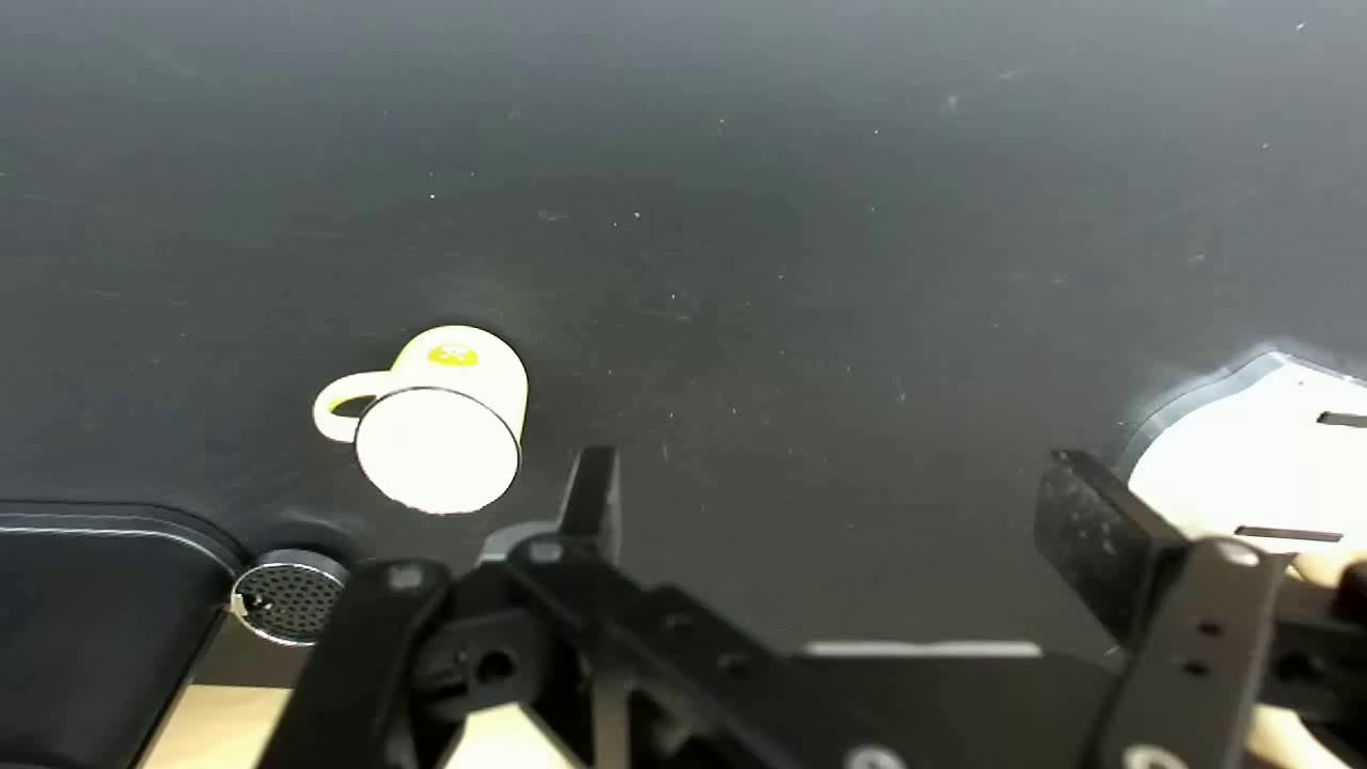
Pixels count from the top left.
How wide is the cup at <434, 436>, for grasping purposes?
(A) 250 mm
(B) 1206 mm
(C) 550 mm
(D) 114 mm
D

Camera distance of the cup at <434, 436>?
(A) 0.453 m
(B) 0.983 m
A

